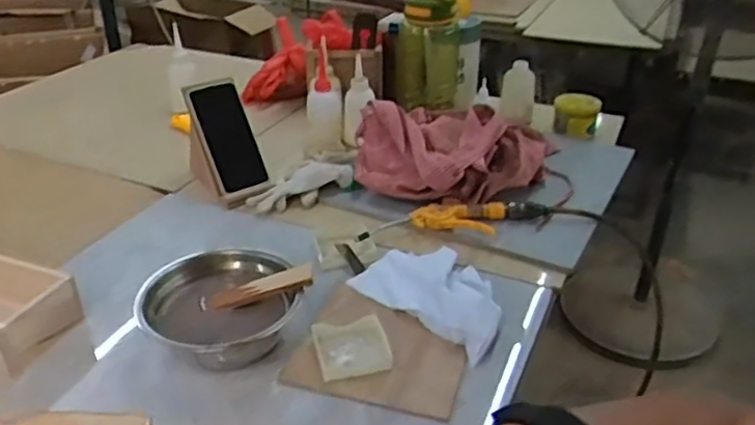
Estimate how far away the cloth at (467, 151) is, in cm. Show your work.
Edge pixels: (357, 139), (555, 150)
Physical size ≈ 30.7 cm
Size in pixels = √((555 − 357)² + (150 − 139)²) = 198 px
Focal length ≈ 670 px
Distance = focal length × physical size / size in pixels = 670 × 30.7 / 198 = 103.9 cm
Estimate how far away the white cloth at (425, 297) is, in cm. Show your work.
Edge pixels: (372, 263), (493, 342)
Physical size ≈ 17.2 cm
Size in pixels = √((493 − 372)² + (342 − 263)²) = 145 px
Distance = focal length × physical size / size in pixels = 670 × 17.2 / 145 = 79.5 cm
